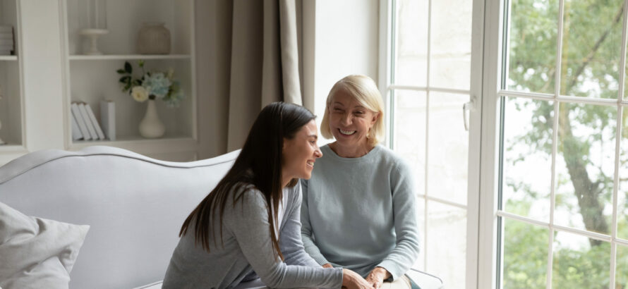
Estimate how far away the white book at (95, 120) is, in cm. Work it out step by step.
Endpoints: (86, 104), (103, 139)
Physical size ≈ 20.6 cm
Size in pixels = √((103 - 86)² + (139 - 104)²) = 39 px
Focal length ≈ 660 px
Distance from the camera = focal length × physical size / size in pixels = 660 × 20.6 / 39 = 348.6 cm
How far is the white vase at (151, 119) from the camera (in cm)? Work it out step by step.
Endpoints: (147, 101), (161, 137)
Physical size ≈ 21.3 cm
Size in pixels = √((161 - 147)² + (137 - 101)²) = 39 px
Distance from the camera = focal length × physical size / size in pixels = 660 × 21.3 / 39 = 360.5 cm
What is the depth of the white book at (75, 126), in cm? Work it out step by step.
Endpoints: (71, 113), (81, 140)
Physical size ≈ 14.7 cm
Size in pixels = √((81 - 71)² + (140 - 113)²) = 29 px
Distance from the camera = focal length × physical size / size in pixels = 660 × 14.7 / 29 = 334.6 cm
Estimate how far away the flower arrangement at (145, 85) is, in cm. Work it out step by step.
Endpoints: (116, 72), (183, 91)
Physical size ≈ 37.7 cm
Size in pixels = √((183 - 116)² + (91 - 72)²) = 70 px
Distance from the camera = focal length × physical size / size in pixels = 660 × 37.7 / 70 = 355.5 cm
